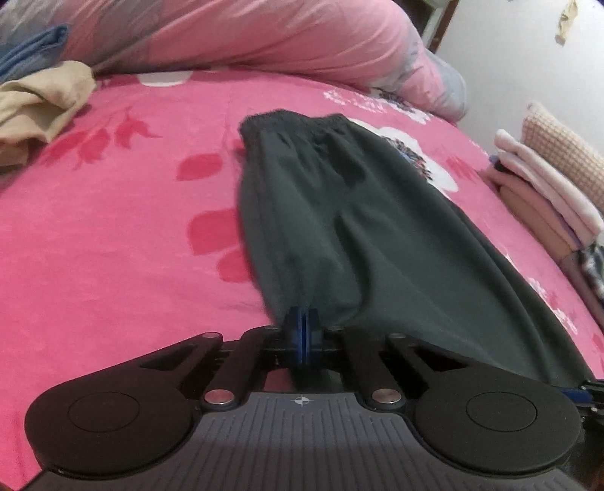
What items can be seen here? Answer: Dark garment, floral sheet, bulky bedding, folded cloths, beige cloth, blue fabric, gripper
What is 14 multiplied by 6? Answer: 14 multiplied by 6 is 84.
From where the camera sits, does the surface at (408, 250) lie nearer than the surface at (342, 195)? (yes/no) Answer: yes
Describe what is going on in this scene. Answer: A black gripper is held over a bed that has laundry on it. A dark garment with a gathered waistband is spread out in the middle, with other cloth items around the edges. A pale wall is visible in the background.
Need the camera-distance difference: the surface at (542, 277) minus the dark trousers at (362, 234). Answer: Around 11.4 centimetres deeper.
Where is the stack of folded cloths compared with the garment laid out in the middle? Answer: The stack is to the right of the garment, on the same bed.
